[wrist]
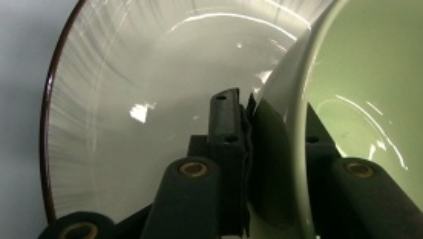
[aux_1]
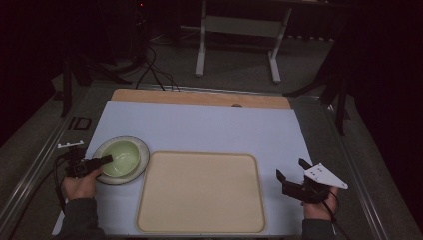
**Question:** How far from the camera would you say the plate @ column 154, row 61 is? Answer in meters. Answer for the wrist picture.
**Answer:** 0.126 metres.

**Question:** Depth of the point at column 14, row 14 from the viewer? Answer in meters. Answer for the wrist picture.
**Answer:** 0.116 metres.

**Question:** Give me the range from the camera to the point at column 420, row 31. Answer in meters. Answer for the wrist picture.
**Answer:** 0.142 metres.

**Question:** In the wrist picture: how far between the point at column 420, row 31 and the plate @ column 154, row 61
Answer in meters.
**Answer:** 0.117 metres.

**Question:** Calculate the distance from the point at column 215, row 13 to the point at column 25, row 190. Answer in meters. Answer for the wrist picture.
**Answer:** 0.100 metres.

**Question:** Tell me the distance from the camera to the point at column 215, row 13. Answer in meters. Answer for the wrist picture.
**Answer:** 0.147 metres.

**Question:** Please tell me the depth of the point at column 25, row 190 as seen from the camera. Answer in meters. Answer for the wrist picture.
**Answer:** 0.103 metres.

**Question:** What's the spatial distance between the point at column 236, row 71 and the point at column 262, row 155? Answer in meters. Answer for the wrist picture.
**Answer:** 0.068 metres.

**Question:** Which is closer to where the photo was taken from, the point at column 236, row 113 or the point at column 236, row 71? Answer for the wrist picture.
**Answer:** The point at column 236, row 113.

